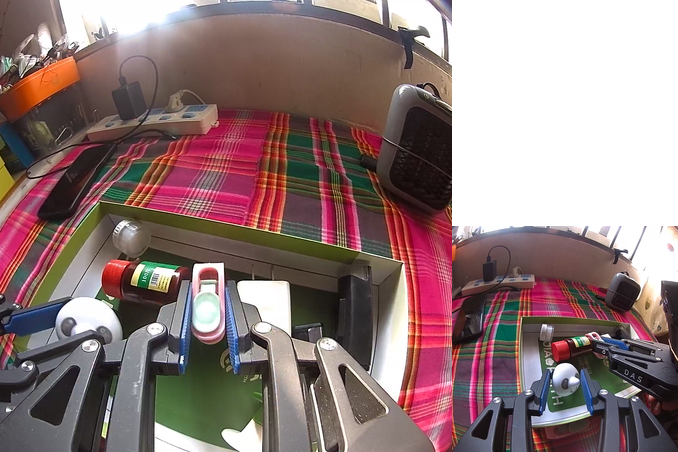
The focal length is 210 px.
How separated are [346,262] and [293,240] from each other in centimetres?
4.0

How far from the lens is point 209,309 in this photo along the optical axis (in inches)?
4.27

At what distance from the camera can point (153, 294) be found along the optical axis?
0.368 feet

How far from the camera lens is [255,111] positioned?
1.131 feet

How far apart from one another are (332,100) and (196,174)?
282 millimetres

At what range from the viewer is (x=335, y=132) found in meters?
0.29

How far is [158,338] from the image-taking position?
70mm

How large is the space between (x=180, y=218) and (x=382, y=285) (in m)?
0.16

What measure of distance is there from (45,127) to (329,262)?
0.58 m

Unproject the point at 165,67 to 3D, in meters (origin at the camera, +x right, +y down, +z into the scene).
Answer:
(-0.109, -0.314, 0.326)

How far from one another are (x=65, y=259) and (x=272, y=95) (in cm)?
38.6

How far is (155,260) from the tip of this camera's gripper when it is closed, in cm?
5.6

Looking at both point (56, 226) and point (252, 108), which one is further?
point (252, 108)

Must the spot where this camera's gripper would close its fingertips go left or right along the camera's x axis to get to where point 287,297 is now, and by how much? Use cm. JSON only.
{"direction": "right", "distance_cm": 4.7}

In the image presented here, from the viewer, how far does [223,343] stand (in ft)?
0.39

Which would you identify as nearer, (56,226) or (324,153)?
(56,226)

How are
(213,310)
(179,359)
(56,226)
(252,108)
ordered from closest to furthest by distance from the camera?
(179,359), (213,310), (56,226), (252,108)

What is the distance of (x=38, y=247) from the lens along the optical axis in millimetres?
180

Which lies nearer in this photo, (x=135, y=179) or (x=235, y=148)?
(x=135, y=179)

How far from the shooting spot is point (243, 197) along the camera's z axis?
0.20 meters

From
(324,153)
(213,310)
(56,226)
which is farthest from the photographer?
(324,153)

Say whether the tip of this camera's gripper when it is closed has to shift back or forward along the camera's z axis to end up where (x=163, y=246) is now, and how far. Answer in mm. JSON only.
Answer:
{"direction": "forward", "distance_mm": 37}

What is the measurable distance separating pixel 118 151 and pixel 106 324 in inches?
10.99

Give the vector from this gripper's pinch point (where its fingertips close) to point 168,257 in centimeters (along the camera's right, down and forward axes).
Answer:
(-3.3, -1.6, 3.3)

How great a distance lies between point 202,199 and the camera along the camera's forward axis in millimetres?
203

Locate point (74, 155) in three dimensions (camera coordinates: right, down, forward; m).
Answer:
(-0.292, -0.143, 0.325)

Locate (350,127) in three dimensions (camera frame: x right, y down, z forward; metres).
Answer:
(0.224, -0.174, 0.303)
